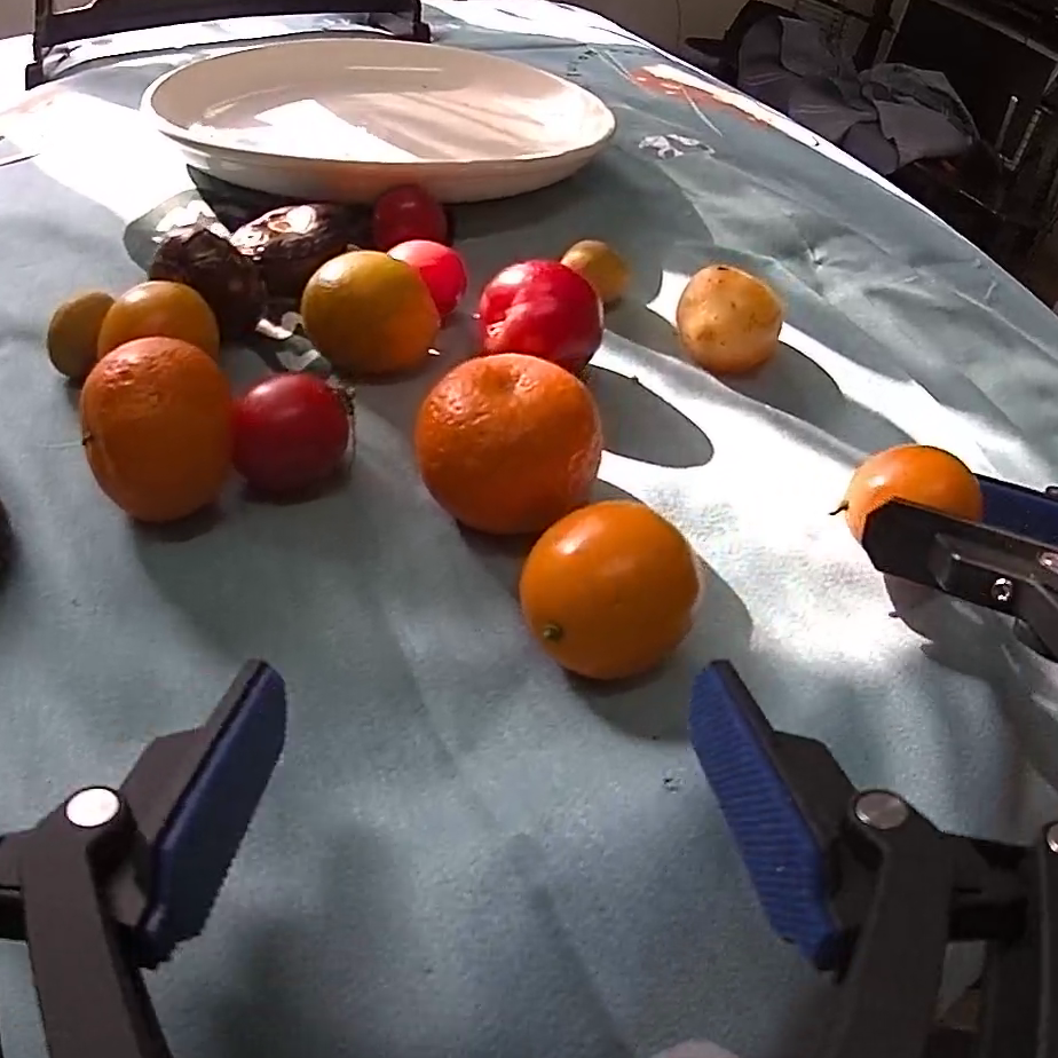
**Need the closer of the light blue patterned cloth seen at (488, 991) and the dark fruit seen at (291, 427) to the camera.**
The light blue patterned cloth is nearer.

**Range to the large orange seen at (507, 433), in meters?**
That's 0.158 m.

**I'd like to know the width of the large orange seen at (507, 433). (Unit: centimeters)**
It measures about 4.4 cm.

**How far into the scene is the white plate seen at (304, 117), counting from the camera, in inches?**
It's roughly 14.2 in from the lens.

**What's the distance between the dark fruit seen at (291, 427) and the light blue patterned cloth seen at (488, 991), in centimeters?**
~13.0 cm

